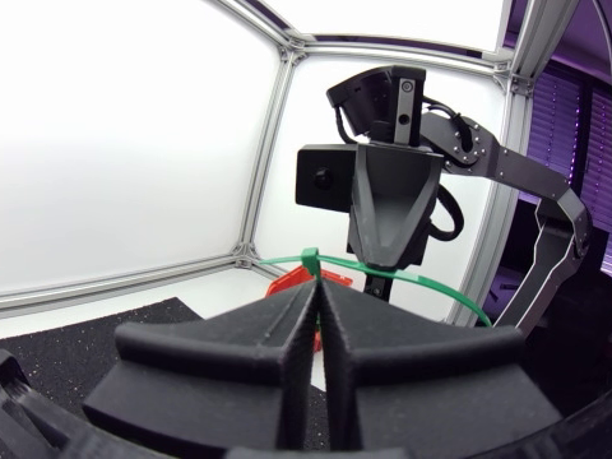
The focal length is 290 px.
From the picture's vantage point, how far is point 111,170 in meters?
0.526

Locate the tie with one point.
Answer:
(309, 259)

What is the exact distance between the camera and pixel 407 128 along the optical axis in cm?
15.2

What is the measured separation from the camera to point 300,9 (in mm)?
612

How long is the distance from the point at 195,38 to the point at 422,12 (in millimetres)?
555

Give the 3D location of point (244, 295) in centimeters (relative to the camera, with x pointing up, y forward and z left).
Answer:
(-18.6, 78.8, 17.4)

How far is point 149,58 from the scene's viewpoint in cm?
49.6

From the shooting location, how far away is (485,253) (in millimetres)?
627

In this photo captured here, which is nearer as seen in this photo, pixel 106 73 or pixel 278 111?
pixel 106 73

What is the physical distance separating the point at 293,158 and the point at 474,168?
0.716 metres

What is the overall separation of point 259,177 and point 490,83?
774 millimetres

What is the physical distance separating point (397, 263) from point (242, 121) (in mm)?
845

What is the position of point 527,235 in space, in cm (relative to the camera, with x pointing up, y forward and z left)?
(-6.5, 144.0, -139.1)

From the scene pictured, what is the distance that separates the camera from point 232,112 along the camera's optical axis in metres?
0.789

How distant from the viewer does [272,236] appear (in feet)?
3.177

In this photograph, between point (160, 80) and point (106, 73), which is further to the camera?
point (160, 80)

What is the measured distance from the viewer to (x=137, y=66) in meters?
0.481
